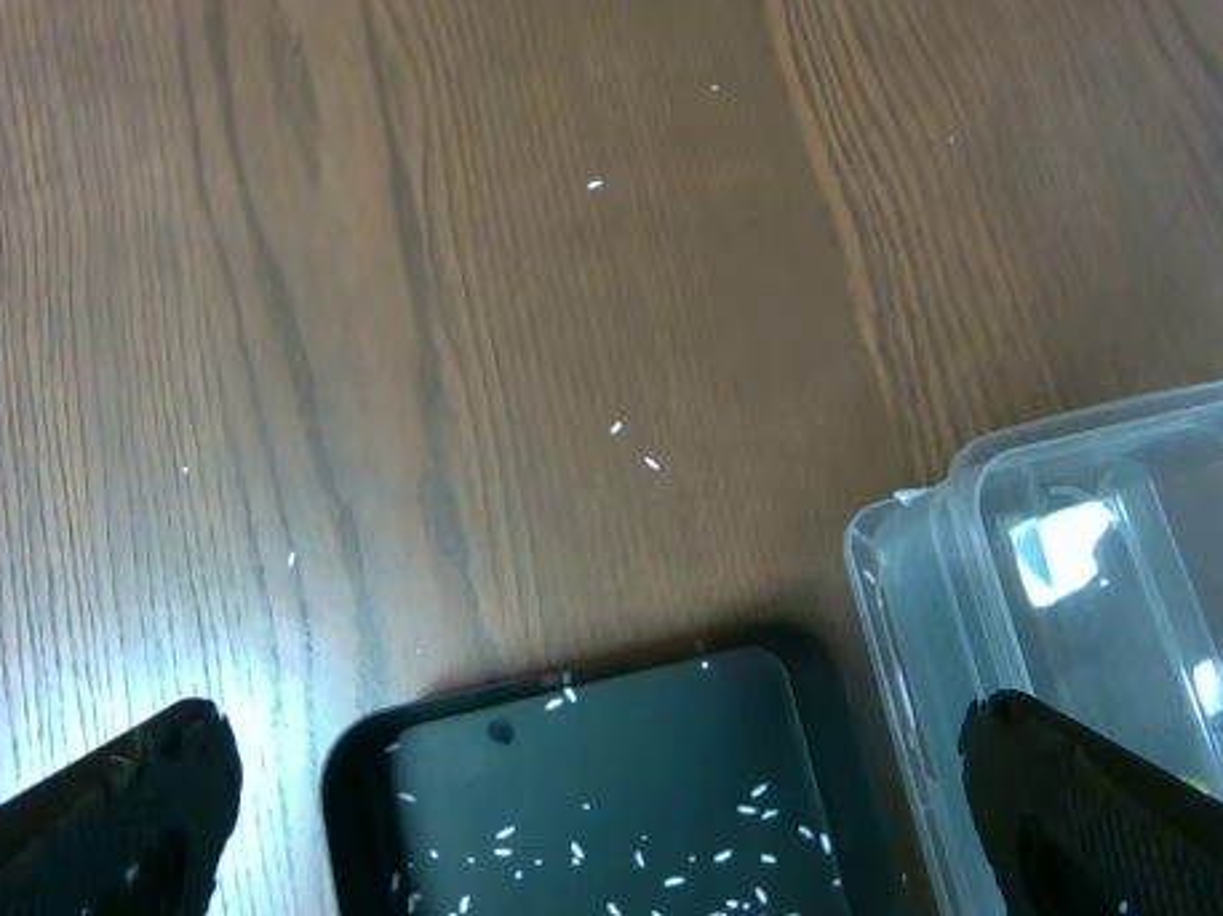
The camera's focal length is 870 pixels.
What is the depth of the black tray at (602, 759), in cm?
33.1
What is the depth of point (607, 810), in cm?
32.8
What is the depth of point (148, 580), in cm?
33.4
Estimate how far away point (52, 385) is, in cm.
34.8
